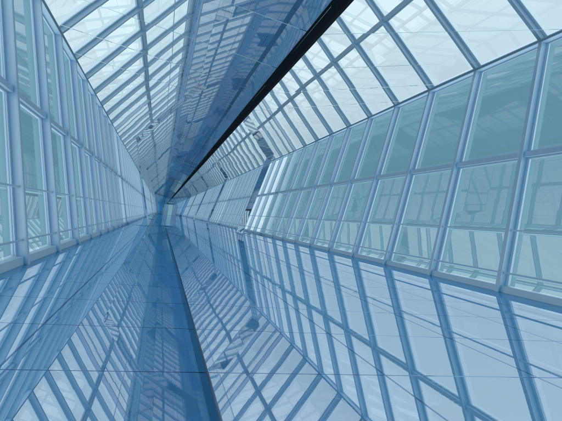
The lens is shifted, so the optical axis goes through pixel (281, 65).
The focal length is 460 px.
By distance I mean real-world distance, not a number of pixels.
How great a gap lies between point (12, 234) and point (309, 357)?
2184 inches

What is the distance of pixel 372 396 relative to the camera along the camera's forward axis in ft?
7.53

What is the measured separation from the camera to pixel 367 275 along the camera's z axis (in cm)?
810

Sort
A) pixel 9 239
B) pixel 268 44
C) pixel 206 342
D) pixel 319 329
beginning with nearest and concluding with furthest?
pixel 206 342, pixel 319 329, pixel 268 44, pixel 9 239

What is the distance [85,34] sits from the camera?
33.8 ft

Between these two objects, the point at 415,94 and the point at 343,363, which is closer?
the point at 343,363

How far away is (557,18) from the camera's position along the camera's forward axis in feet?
25.3

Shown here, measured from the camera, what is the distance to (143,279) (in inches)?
216

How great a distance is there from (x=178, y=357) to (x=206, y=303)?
5.80 ft

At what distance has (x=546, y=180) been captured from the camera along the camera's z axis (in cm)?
4397

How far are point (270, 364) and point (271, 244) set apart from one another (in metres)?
13.5

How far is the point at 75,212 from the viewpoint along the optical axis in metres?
9.75

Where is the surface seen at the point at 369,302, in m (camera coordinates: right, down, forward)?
(0.98, 2.64, 5.18)

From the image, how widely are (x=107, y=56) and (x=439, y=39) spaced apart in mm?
7817

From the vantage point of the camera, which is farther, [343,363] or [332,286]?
[332,286]

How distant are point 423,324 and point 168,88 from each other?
9777 mm

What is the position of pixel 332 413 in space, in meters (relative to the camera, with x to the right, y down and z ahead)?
(0.23, 1.53, 2.04)

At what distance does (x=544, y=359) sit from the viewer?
3.30 m

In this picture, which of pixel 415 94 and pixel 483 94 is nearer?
pixel 415 94

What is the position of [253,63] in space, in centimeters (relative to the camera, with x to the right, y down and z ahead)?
(-53, -4, 907)

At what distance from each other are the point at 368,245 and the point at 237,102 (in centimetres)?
2368

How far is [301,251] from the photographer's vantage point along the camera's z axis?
13266mm

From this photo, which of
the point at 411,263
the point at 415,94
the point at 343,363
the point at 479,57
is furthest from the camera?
the point at 411,263
